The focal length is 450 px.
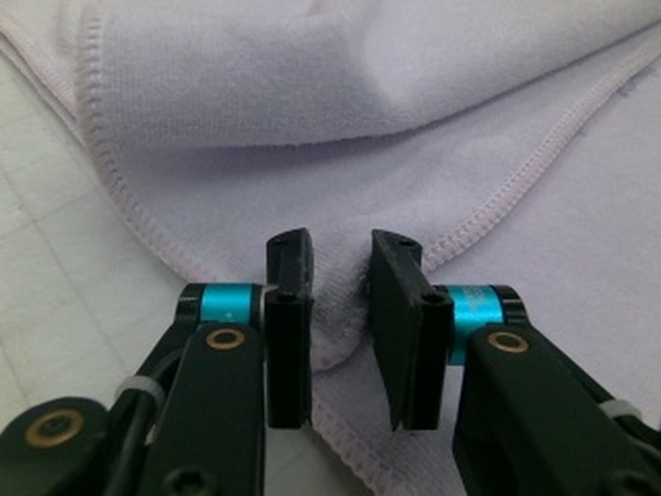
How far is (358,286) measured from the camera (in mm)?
95

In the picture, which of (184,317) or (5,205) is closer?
(184,317)

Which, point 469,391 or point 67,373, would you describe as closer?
point 469,391

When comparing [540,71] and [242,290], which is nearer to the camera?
[242,290]

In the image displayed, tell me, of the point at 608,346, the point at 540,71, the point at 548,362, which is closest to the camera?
the point at 548,362

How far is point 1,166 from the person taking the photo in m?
0.134

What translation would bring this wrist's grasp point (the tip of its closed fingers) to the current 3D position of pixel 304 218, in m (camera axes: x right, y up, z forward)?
(-0.008, 0.015, 0.001)

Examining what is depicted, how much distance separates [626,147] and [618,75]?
0.136ft

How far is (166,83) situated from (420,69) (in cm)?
9.0

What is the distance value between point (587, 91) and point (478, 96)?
4.9 cm

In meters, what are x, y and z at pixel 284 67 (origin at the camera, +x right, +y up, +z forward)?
(-0.011, 0.041, 0.100)

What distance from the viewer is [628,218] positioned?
142mm

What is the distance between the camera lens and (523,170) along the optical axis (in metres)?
0.138

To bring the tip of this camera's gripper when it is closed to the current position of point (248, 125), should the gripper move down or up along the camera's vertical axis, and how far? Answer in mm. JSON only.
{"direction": "up", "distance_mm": 37}

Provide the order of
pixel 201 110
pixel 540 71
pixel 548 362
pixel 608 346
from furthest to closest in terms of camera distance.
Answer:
1. pixel 540 71
2. pixel 608 346
3. pixel 201 110
4. pixel 548 362

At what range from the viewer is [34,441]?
0.168 feet

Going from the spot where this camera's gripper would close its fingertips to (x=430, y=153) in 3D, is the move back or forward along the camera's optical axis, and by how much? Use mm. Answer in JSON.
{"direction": "forward", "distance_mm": 27}

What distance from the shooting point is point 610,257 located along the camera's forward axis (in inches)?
5.23

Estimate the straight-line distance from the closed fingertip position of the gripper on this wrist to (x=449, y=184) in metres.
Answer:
0.045

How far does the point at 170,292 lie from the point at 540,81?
15.8cm

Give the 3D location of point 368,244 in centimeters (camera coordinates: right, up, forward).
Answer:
(0.8, 0.1, 10.2)

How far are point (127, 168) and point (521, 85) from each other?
14.8 cm

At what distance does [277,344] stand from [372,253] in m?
0.033

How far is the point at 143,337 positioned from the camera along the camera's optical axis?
106 millimetres

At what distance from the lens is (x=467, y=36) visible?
0.545 ft

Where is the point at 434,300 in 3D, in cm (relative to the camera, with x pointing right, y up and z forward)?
(1.7, -0.9, 7.4)

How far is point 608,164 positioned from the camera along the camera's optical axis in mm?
156
